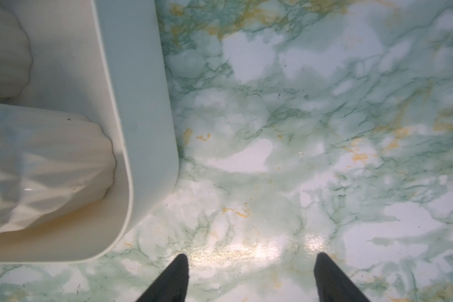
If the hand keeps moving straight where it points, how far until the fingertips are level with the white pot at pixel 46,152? 50 millimetres along the approach axis.
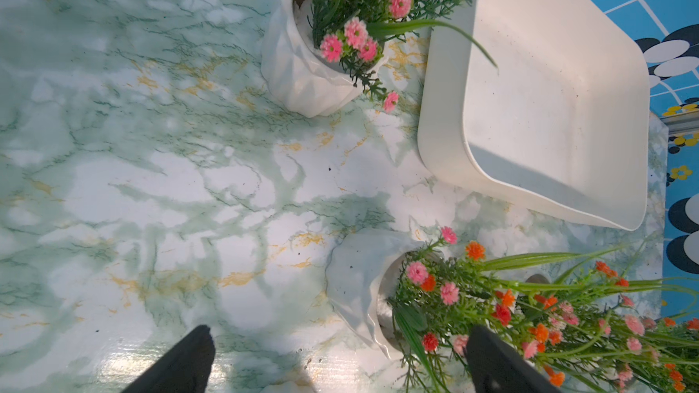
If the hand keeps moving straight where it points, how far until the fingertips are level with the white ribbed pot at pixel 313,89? 146 millimetres along the approach axis.
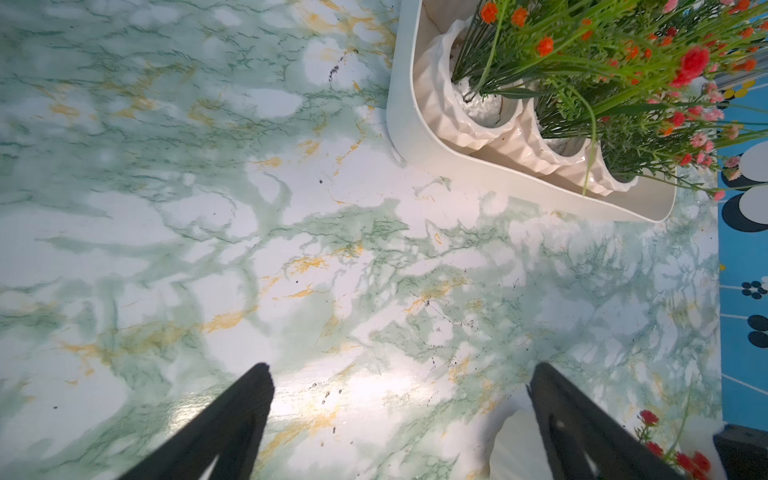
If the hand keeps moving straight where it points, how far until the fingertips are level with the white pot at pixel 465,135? 156 millimetres along the approach axis.
